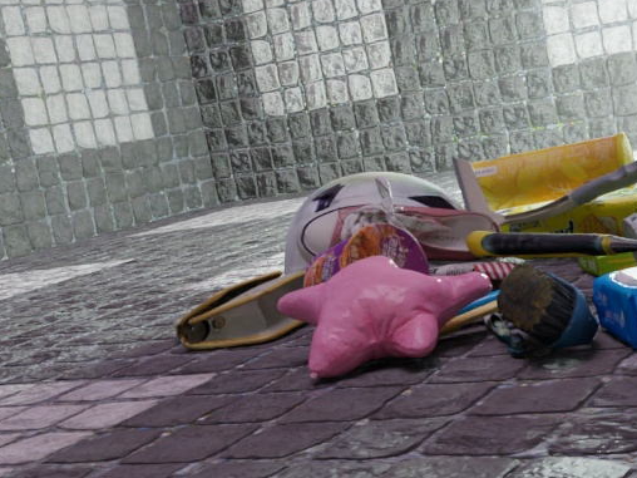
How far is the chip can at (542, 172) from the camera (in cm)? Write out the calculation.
Edges: (480, 188), (634, 158)
Actual size across the view ≈ 19.9 cm
Size in the image = sqrt((634 - 480)^2 + (188 - 158)^2) = 157 px
Focal length ≈ 1150 px
Depth = focal length * actual size / size in the image = 1150 * 19.9 / 157 = 145.8 cm
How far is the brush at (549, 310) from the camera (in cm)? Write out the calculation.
Edges: (487, 324), (598, 324)
Actual size across the view ≈ 9.3 cm
Size in the image = 598 - 487 = 111 px
Depth = focal length * actual size / size in the image = 1150 * 9.3 / 111 = 96.4 cm
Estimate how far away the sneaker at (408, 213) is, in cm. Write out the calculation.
Edges: (285, 241), (497, 225)
Actual size across the view ≈ 24.0 cm
Size in the image = sqrt((497 - 285)^2 + (241 - 225)^2) = 213 px
Depth = focal length * actual size / size in the image = 1150 * 24.0 / 213 = 129.6 cm
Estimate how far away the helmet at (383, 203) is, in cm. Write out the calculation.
Edges: (283, 267), (459, 203)
Actual size across the view ≈ 23.7 cm
Size in the image = sqrt((459 - 283)^2 + (267 - 203)^2) = 187 px
Depth = focal length * actual size / size in the image = 1150 * 23.7 / 187 = 145.7 cm
